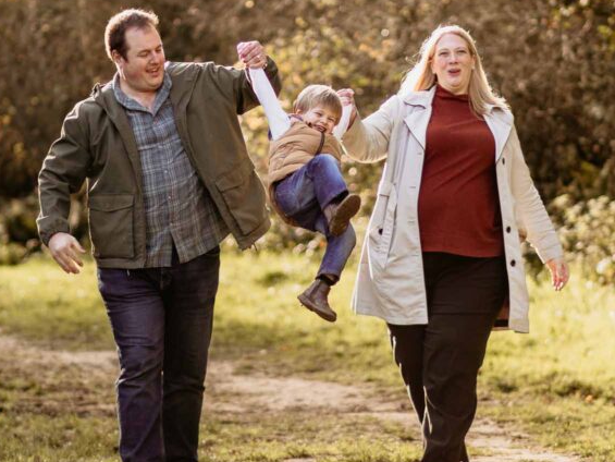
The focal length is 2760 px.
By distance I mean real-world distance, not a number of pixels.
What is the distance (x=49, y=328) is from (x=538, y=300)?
16.1ft

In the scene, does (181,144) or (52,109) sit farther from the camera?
(52,109)

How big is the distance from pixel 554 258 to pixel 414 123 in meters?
0.93

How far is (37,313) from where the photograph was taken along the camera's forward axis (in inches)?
1119

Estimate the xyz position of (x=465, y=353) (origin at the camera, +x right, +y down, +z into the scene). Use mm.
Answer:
(700, 543, 12246)

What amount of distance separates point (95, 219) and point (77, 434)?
15.8ft

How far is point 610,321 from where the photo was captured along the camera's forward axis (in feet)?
72.8

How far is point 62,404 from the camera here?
62.2 ft

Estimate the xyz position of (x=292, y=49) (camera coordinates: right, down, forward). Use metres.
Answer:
(-0.17, -2.07, 31.54)

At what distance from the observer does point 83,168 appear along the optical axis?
1181 centimetres

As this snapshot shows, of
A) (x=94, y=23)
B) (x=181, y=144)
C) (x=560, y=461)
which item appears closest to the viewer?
(x=181, y=144)

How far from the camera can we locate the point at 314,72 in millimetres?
30795

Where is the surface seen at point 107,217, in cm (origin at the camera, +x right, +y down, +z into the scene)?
(-85, -6, 1173)

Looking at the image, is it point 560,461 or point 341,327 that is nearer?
point 560,461

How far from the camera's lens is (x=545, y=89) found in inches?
1129

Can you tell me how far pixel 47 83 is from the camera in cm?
4100

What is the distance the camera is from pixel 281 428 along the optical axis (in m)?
17.3

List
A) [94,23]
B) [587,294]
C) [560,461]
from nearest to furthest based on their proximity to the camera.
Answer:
1. [560,461]
2. [587,294]
3. [94,23]

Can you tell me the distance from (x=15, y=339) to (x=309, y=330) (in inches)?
107

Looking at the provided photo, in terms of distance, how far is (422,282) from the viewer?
1224 cm

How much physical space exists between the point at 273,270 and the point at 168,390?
18.7 meters

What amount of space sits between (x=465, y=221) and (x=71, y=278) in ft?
72.7

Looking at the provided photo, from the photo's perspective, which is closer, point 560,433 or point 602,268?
point 560,433
